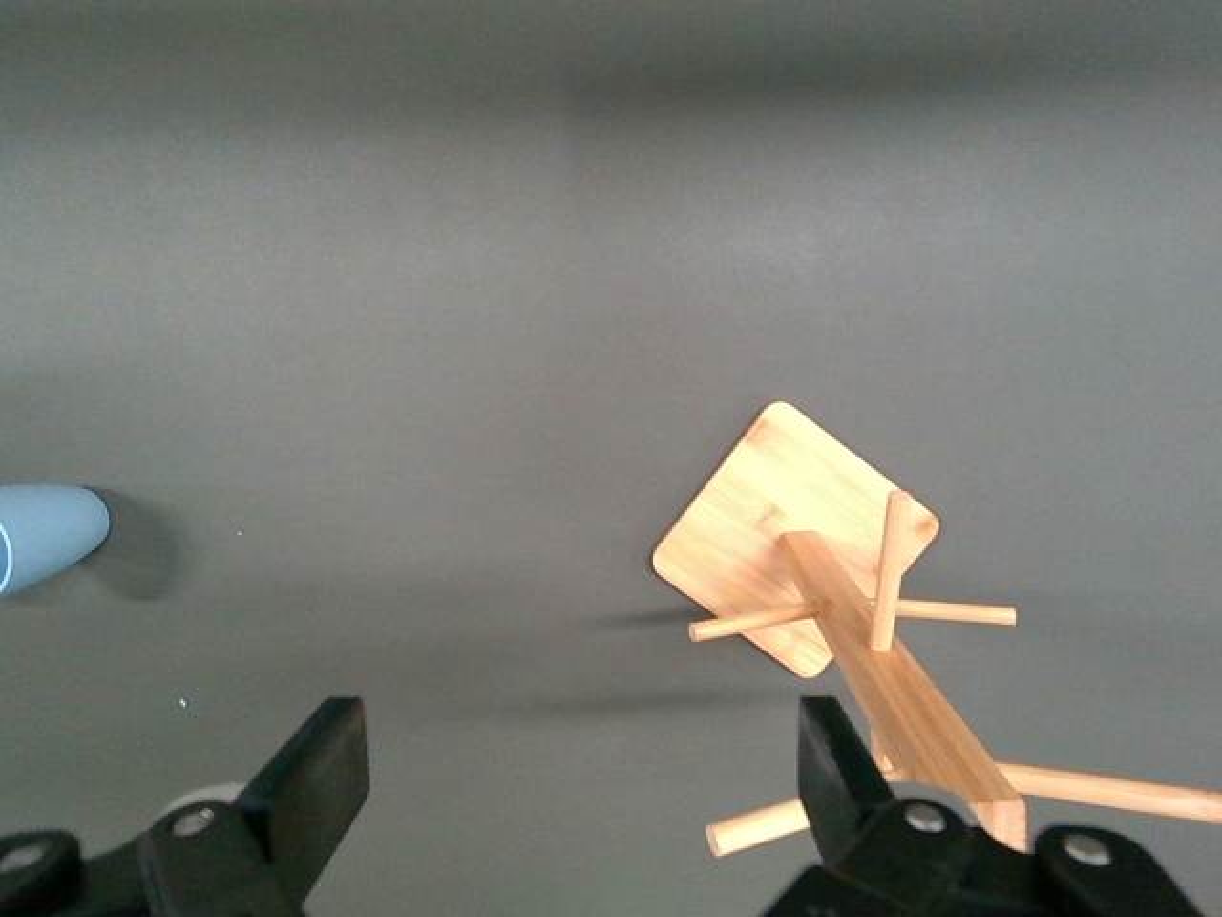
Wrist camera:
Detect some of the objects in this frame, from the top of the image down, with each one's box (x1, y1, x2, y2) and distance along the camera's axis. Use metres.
wooden mug rack: [653, 403, 1222, 856], 0.513 m
light blue cup: [0, 485, 111, 598], 0.512 m

